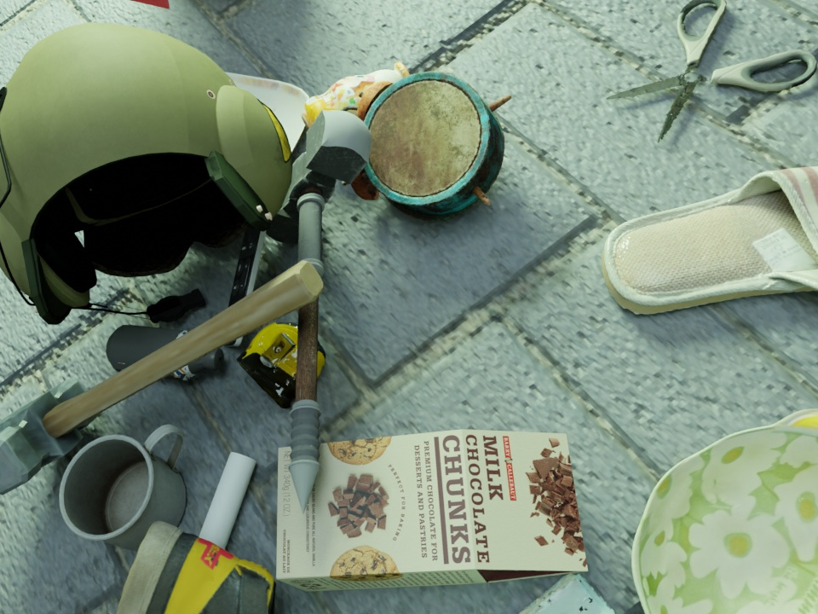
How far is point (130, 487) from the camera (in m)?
0.613
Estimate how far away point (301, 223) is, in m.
0.598
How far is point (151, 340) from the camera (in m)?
0.686
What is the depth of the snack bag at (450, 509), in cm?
56.5
